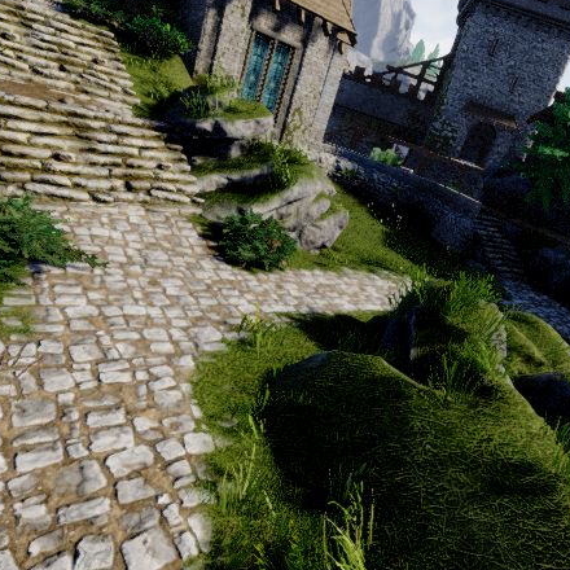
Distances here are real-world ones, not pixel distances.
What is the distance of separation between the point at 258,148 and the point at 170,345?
7.97 metres

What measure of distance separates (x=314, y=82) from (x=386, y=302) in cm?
1190

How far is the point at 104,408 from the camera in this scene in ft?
16.5

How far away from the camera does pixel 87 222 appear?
895 centimetres

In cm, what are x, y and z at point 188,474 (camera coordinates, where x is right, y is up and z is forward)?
(-92, -185, 451)

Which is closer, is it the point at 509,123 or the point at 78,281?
the point at 78,281

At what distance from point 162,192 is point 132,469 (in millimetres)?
7608

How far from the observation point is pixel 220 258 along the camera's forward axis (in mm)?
9853

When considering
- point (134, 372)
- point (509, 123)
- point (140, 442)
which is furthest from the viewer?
point (509, 123)

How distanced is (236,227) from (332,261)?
4.04 meters

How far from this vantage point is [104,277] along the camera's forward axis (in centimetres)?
751

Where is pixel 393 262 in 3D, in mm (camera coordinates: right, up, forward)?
(4129, 900, 15313)

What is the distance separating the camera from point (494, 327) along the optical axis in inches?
298

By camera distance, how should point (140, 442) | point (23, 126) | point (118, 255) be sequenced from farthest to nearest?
1. point (23, 126)
2. point (118, 255)
3. point (140, 442)

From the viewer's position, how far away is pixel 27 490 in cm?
402

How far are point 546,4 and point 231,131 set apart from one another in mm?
37954

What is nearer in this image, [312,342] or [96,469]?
[96,469]

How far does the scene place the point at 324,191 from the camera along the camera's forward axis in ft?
42.4

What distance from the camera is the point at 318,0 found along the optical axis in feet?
52.4

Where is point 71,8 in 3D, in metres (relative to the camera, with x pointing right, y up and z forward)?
(-6.92, 9.10, 13.58)

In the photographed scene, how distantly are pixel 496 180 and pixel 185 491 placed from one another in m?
23.9

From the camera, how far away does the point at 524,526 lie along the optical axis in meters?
3.74

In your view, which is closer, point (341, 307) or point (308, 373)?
point (308, 373)
